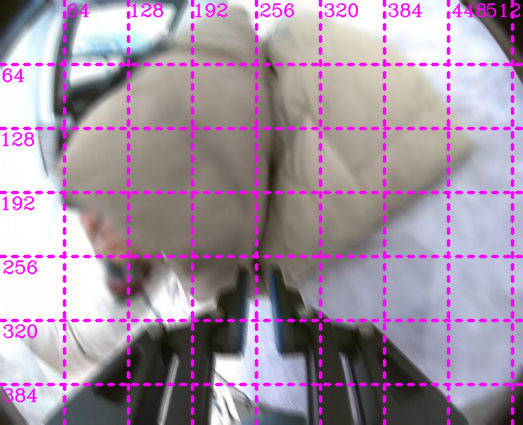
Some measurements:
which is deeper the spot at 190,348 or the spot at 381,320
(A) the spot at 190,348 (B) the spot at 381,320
B
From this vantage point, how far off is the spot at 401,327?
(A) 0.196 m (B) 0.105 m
B
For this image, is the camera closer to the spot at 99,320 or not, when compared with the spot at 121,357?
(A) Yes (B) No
B
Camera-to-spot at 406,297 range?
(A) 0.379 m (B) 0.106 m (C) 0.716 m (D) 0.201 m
B
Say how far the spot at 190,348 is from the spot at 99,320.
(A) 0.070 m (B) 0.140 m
B
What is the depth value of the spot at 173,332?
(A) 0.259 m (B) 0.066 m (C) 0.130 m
B
